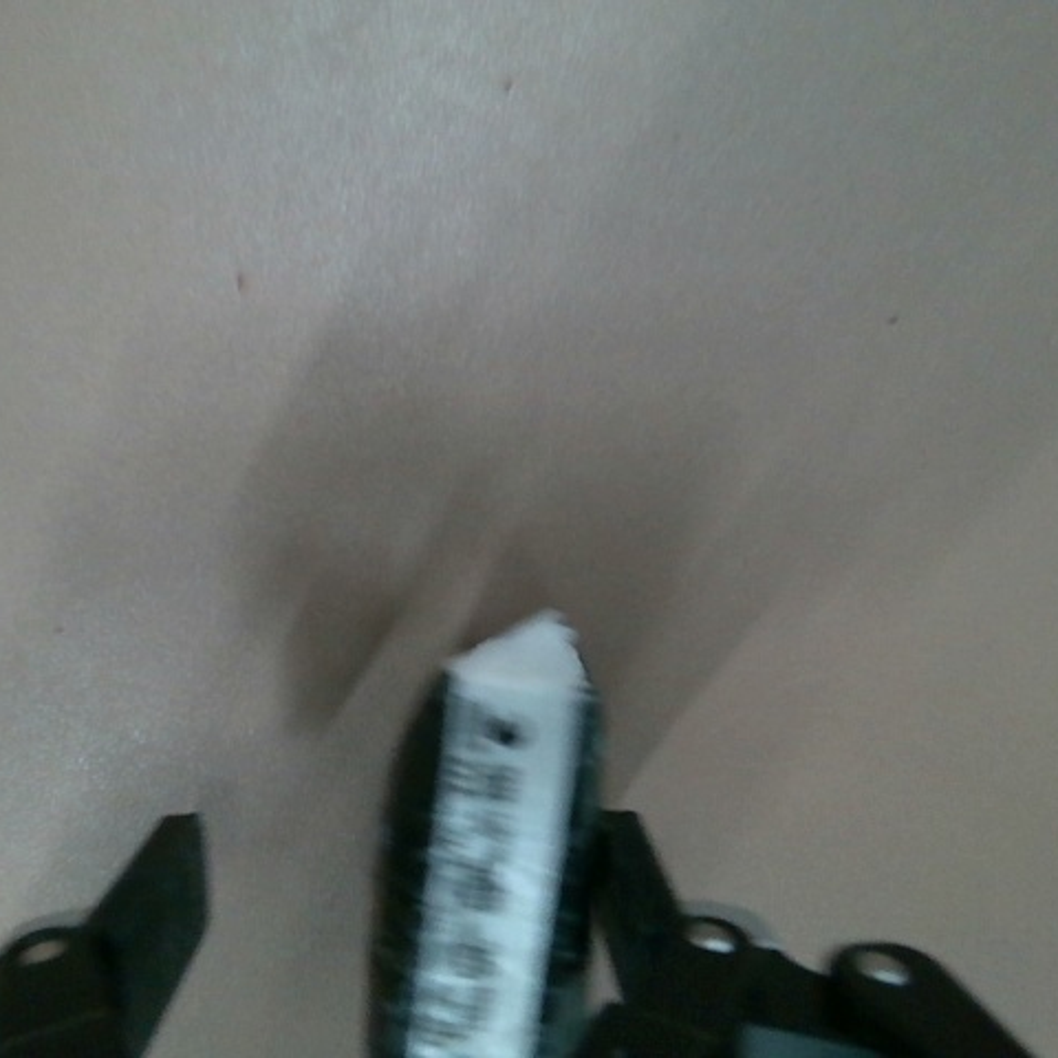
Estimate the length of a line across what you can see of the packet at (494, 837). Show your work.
Physical span: about 3.4 cm
Edges: (387, 829), (591, 845)
Span in the image = sqrt((591 - 387)^2 + (845 - 829)^2) = 205 px
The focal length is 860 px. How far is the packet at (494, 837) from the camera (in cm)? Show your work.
Depth = focal length * physical span / span in the image = 860 * 3.4 / 205 = 14.3 cm
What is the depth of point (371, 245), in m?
0.156
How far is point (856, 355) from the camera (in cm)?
16.5
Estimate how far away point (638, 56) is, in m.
0.150
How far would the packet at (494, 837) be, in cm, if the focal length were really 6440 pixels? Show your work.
Depth = focal length * physical span / span in the image = 6440 * 3.4 / 205 = 106.8 cm
